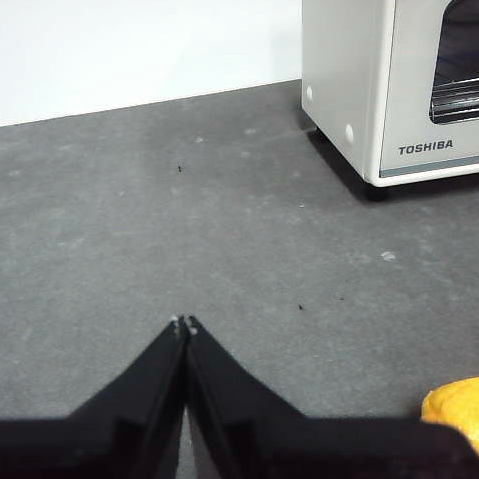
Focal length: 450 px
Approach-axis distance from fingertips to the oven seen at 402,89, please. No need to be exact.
24 cm.

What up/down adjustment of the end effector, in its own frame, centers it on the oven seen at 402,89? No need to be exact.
Up 6 cm.

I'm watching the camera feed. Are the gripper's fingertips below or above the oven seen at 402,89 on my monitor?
Below.

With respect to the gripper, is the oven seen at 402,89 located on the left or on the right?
Right.

